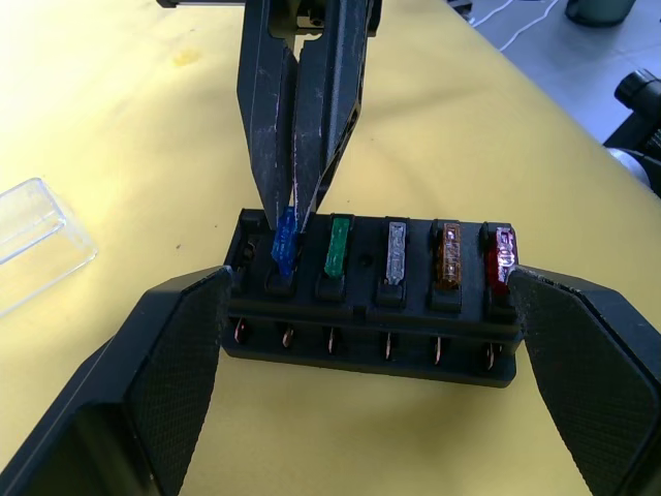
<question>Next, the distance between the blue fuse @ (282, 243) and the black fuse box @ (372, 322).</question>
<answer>It comes to 34 millimetres.</answer>
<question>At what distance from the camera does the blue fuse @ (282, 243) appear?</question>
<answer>I'd say 118 millimetres.</answer>
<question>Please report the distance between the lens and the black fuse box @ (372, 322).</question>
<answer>The depth is 117 millimetres.</answer>
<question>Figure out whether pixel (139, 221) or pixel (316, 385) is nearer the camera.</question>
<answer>Pixel (316, 385) is in front.</answer>
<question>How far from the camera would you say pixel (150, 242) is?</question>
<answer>Somewhere near 173 millimetres.</answer>
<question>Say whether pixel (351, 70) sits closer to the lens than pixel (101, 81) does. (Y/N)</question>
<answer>Y</answer>
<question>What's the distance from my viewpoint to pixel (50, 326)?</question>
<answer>156 millimetres from the camera.</answer>
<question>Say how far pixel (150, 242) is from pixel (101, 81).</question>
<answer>Just about 155 millimetres.</answer>
